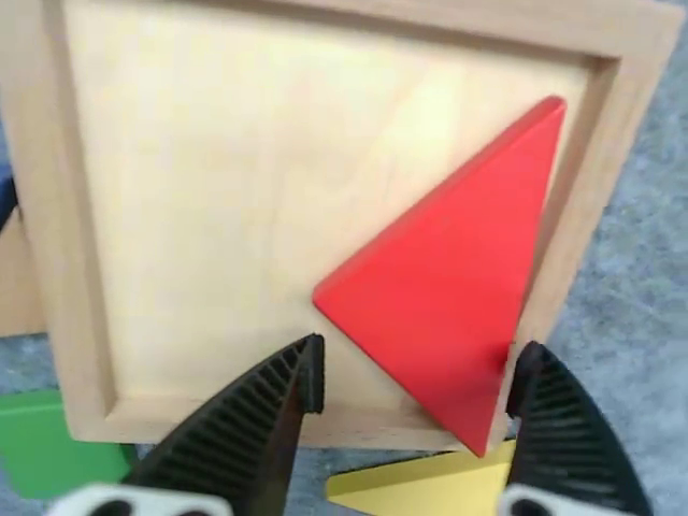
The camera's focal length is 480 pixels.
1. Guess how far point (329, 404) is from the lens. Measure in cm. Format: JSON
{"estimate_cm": 13.9}
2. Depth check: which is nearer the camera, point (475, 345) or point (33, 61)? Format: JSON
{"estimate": "point (33, 61)"}
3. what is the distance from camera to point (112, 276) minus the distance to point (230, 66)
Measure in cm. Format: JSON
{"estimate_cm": 2.1}
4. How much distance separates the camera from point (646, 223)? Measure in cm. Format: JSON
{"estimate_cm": 11.8}
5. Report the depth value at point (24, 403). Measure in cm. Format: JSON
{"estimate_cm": 13.5}
